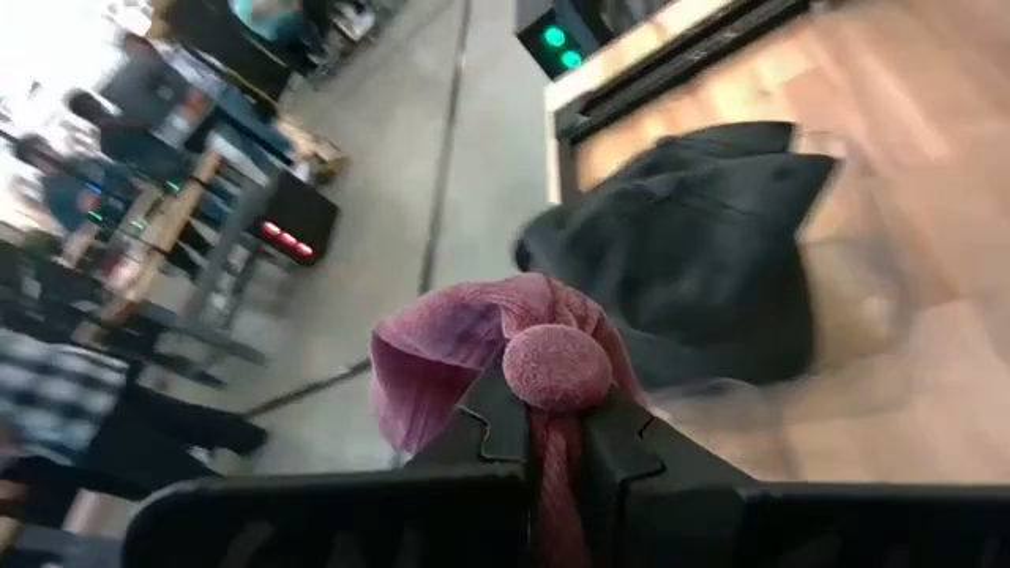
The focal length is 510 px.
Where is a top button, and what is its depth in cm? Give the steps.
Pixel: (556, 366)
Endpoints: (509, 384), (604, 352)
Size in pixels = sqrt((604 - 509)**2 + (384 - 352)**2) = 100 px
True size ~ 1.7 cm
Distance from the camera = focal length * true size / size in pixels = 510 * 1.7 / 100 = 8.7 cm
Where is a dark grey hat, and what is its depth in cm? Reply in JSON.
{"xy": [695, 237], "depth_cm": 32.3}
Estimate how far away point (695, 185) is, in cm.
32.6
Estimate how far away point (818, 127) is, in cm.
47.2
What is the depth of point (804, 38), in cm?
53.6
